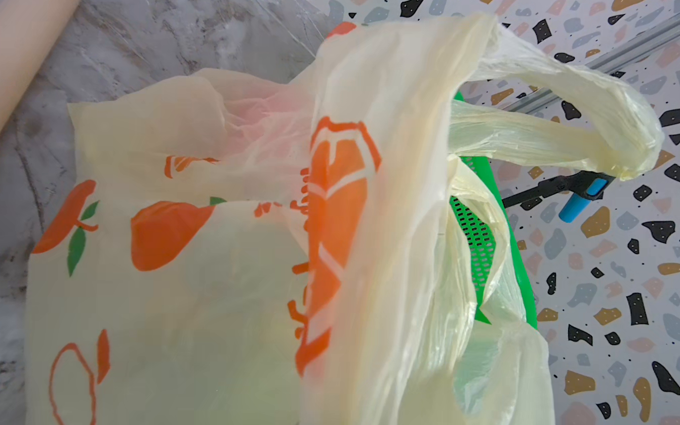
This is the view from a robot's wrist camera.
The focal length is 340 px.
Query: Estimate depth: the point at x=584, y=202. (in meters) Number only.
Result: 0.533
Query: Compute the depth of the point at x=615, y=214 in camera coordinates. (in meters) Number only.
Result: 0.675
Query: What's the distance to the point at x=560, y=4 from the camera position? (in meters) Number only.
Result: 0.574
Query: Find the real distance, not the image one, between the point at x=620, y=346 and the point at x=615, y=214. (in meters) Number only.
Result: 0.232
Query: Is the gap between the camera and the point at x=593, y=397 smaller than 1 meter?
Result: Yep.
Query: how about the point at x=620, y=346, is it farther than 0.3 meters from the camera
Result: Yep.
